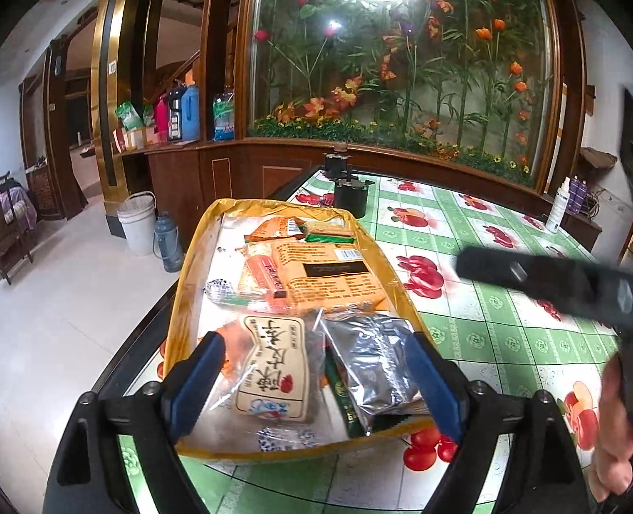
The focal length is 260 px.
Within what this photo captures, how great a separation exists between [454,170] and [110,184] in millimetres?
2439

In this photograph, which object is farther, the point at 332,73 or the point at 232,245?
the point at 332,73

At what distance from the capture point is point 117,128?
1219 mm

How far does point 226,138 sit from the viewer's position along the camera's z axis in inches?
51.55

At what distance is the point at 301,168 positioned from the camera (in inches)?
52.56

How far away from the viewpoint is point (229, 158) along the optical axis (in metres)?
1.328

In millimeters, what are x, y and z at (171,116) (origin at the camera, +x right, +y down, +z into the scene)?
(-977, -960, 1329)

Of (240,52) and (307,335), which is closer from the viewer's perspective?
(307,335)

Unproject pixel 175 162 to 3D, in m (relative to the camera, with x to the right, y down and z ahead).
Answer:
(-0.820, -0.558, 1.260)

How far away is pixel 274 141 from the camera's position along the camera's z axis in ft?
4.136

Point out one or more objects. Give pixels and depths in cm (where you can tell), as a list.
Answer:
- bucket (137,221): 141.5 cm
- green bar (329,239): 25.2 cm
- black pot (351,194): 40.9 cm
- dark blurred bar (567,284)
- white bottle (558,209)
- green checked fruit-print tablecloth (504,317): 24.4 cm

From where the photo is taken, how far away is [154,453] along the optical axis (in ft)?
0.131

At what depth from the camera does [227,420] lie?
130 mm

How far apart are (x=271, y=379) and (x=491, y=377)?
201 millimetres

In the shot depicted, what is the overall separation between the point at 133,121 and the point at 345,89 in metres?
1.434

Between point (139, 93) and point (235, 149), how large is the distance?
1.114m

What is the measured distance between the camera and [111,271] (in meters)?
1.390
